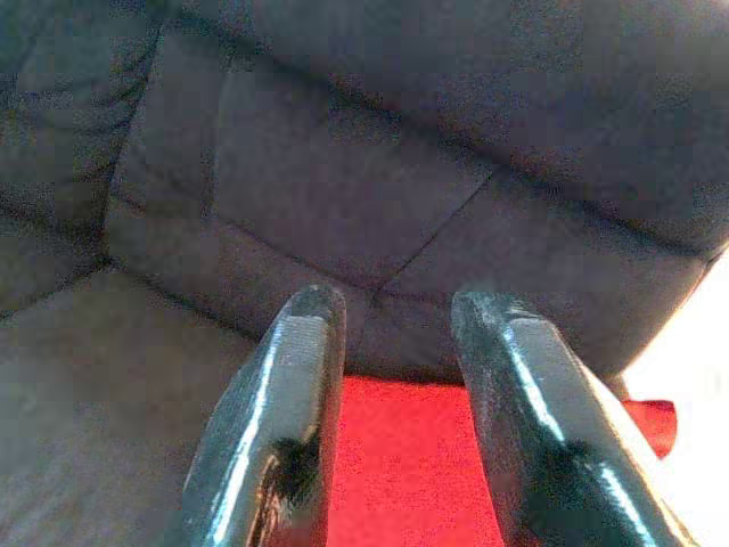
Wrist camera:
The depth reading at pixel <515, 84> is 41.6 centimetres.
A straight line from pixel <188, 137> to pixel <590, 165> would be 45.4 centimetres long.
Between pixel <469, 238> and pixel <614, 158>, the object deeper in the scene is pixel <469, 238>.
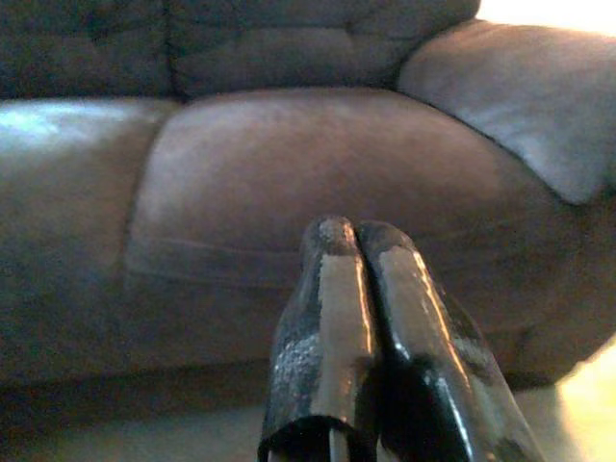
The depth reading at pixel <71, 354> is 42.9 centimetres.
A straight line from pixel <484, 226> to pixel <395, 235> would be 39.6 centimetres long.
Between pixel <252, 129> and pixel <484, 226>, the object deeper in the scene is pixel <252, 129>.
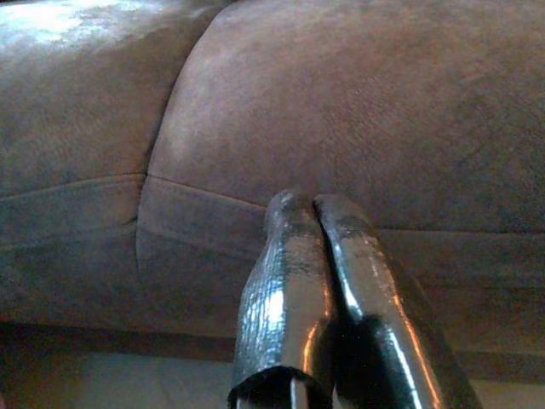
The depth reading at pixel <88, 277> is 27.8 centimetres.
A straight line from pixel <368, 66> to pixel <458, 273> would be 16.3 centimetres long.
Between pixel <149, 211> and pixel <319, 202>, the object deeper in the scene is pixel <149, 211>.
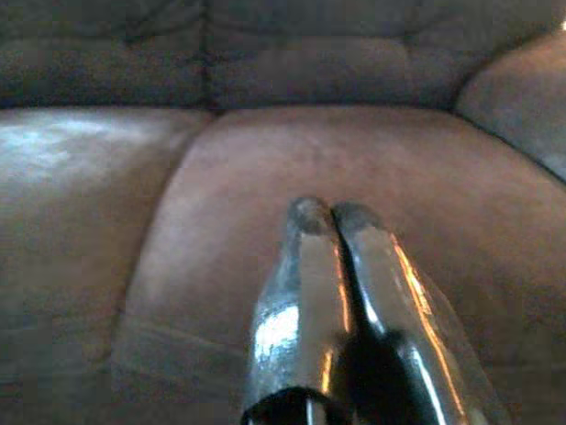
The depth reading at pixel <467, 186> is 38.5 centimetres.
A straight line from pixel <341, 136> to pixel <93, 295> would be 34.2 centimetres long.
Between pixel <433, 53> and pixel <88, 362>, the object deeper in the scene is pixel <433, 53>.
